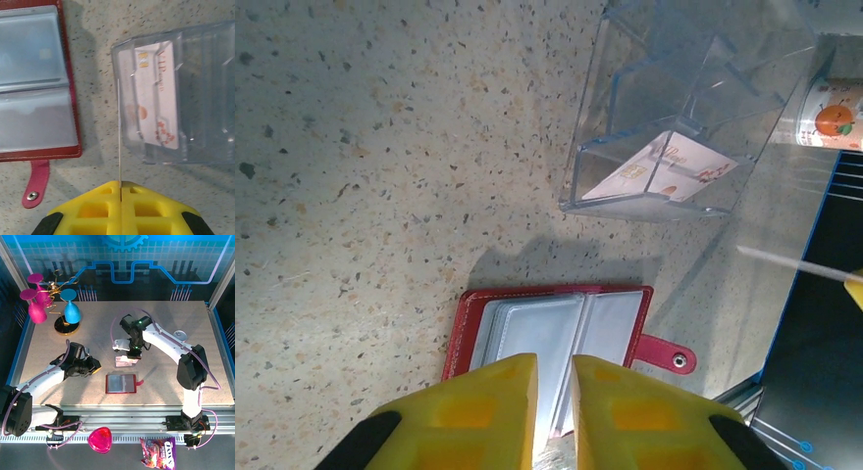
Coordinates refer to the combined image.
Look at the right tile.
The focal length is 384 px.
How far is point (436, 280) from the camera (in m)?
0.156
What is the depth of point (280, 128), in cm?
10.7
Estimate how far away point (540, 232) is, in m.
0.189
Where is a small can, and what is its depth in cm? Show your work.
Position in the image: (828, 113)
Edge pixels: (828, 147), (832, 78)
Apparent size = sqrt((832 - 828)^2 + (147 - 78)^2) = 69 px
Actual size ≈ 7.0 cm
Depth = focal length * actual size / apparent size = 384 * 7.0 / 69 = 39.0 cm
